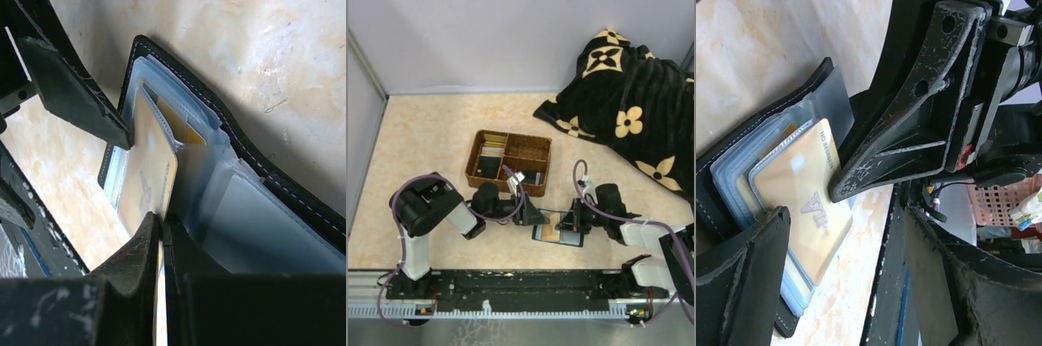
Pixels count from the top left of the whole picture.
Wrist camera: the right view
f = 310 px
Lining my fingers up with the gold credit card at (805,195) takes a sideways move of 2.1 cm to the left.
